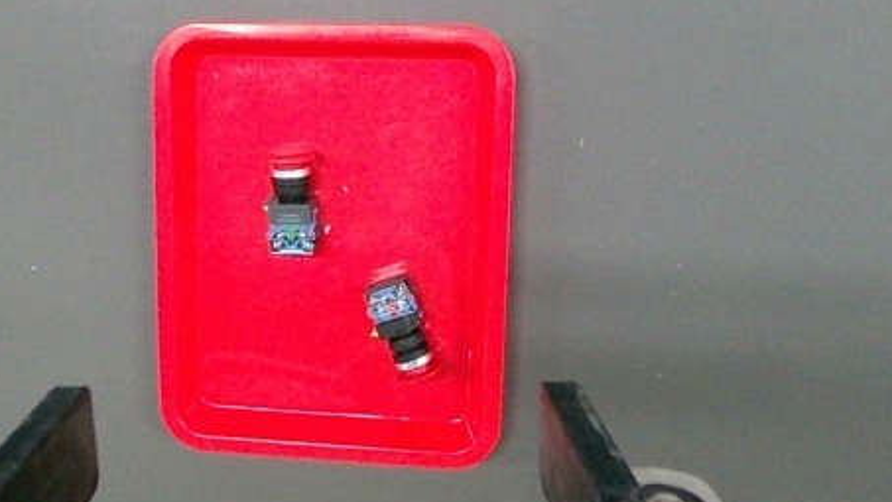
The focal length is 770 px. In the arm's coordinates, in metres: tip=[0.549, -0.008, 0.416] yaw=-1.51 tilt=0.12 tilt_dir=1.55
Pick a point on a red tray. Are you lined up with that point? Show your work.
Red tray: pixel (404, 109)
Where the gripper would land: (421, 183)
Gap right in the picture ≈ -0.012 m
Gap up in the picture ≈ 0.057 m
Picture right, in the arm's axes = (cos(yaw), sin(yaw)) = (cos(-1.51), sin(-1.51)) = (0.061, -0.998)
Picture up, in the arm's axes = (-sin(yaw), cos(yaw)) = (0.998, 0.061)
Move = gap right × picture right + gap up × picture up = -0.012 × (0.061, -0.998) + 0.057 × (0.998, 0.061) = (0.056, 0.015) m
Goal = tip + move = (0.549, -0.008) + (0.056, 0.015) = (0.605, 0.007) m
Distance to move = √(0.056² + 0.015²) = 0.058 m
Lined up (within 0.02 m)? 0.058 ≥ 0.02, so no
